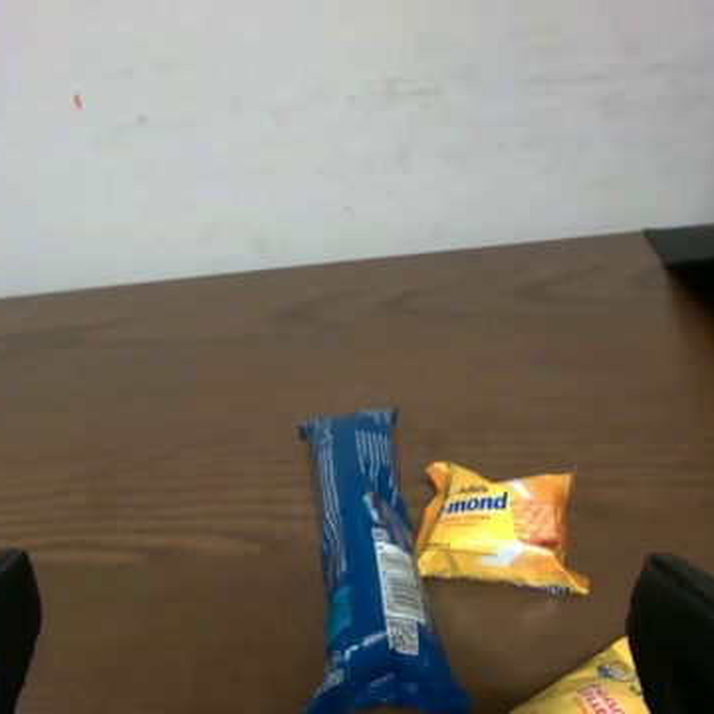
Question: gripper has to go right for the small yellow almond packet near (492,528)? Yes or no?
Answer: Yes

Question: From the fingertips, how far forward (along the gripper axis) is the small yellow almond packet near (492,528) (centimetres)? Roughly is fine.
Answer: 15

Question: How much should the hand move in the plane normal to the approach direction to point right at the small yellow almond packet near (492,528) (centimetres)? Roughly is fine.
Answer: right 7 / down 12

